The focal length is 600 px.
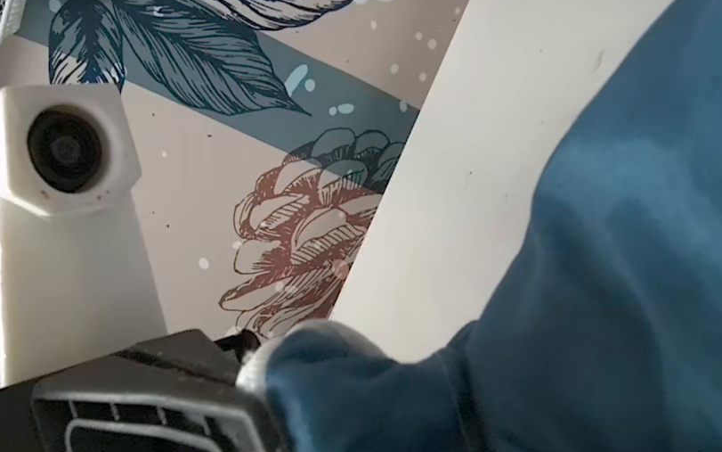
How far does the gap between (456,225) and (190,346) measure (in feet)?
1.066

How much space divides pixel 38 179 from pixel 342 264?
506mm

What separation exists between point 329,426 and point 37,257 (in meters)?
0.103

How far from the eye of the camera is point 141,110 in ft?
1.791

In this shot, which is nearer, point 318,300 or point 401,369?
point 401,369

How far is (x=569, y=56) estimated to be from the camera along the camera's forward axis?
0.401 meters

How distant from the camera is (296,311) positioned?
652 mm

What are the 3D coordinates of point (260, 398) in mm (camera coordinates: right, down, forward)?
(-18, 28, 101)

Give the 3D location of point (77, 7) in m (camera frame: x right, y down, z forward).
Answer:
(-0.239, -0.168, 0.506)

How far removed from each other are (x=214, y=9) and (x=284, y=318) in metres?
0.296

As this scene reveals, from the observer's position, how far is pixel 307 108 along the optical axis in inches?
23.32

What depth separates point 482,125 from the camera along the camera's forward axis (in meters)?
0.462

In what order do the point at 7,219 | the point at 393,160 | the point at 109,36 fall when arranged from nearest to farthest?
the point at 7,219, the point at 109,36, the point at 393,160

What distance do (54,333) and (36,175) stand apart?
40 millimetres

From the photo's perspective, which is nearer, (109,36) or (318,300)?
(109,36)

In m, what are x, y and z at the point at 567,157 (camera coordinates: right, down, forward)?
(0.052, -0.015, 0.160)

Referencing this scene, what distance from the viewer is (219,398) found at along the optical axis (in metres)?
0.104

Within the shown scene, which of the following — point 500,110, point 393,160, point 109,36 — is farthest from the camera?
point 393,160

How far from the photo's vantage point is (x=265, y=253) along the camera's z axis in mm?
621

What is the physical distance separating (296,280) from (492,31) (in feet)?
0.982

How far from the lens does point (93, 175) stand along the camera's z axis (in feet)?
0.527

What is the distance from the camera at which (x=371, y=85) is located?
23.80 inches
